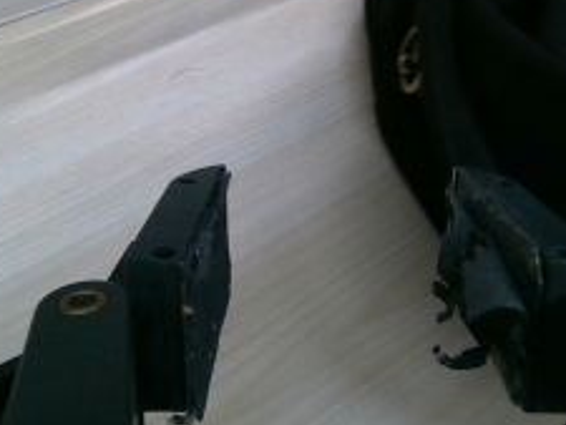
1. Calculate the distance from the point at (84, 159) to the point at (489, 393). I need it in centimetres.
The 3D distance between the point at (84, 159) and the point at (489, 393) comes to 15.8 cm.
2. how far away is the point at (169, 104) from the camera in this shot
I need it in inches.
The camera is separated from the point at (169, 104) by 7.8 in.
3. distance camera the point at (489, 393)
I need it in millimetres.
The range from the camera to the point at (489, 393) is 185 mm.
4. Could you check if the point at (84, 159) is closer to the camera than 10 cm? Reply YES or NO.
NO
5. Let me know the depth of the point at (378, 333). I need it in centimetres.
Along the camera's viewing axis, the point at (378, 333) is 18.4 cm out.
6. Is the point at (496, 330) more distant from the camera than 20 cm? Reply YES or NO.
NO
